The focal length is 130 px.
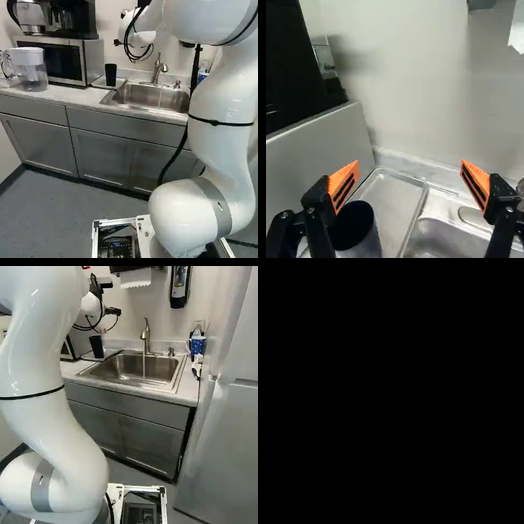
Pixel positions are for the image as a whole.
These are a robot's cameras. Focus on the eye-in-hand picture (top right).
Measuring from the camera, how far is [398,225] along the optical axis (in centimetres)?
37.4

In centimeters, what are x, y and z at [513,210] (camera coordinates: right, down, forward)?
(9.6, 6.6, 9.0)

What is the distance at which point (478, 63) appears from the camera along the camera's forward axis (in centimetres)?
28.6

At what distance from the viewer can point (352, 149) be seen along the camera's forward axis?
42.2 centimetres

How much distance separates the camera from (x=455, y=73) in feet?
1.046

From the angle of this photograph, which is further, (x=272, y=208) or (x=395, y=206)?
(x=395, y=206)

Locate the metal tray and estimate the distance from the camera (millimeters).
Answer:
[394,196], 466 millimeters

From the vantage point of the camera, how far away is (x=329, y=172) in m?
0.361

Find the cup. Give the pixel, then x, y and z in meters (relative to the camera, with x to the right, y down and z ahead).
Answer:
[353, 226], at (-0.094, 0.221, 0.292)

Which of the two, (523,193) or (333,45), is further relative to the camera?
(333,45)

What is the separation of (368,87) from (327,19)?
23.0 centimetres

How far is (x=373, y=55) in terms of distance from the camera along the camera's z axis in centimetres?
41.0

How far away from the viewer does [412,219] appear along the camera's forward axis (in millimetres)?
379

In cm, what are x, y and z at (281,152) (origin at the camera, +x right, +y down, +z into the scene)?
(-21.4, 4.6, 26.4)

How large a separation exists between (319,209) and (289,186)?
0.784 ft

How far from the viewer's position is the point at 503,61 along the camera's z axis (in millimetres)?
261

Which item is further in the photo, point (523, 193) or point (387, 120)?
point (387, 120)

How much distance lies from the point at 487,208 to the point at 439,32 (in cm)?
35.8

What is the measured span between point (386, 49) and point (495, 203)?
420mm
